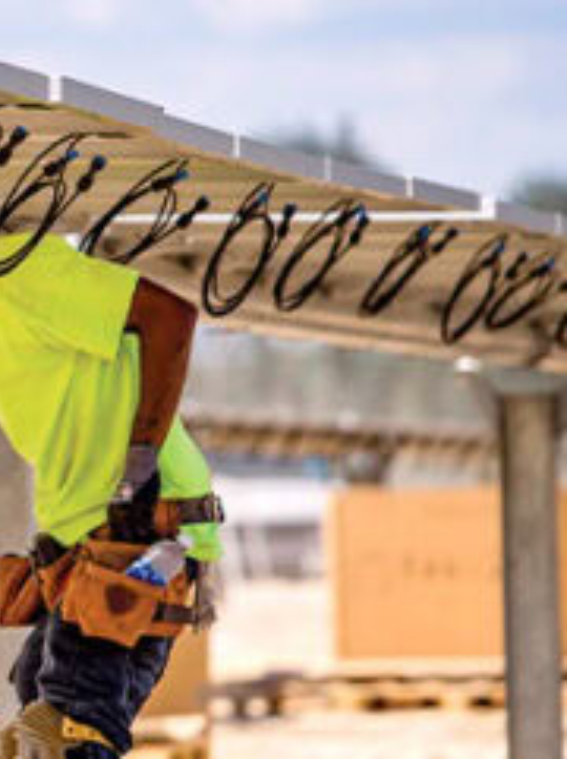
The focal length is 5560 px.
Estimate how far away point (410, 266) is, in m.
14.437
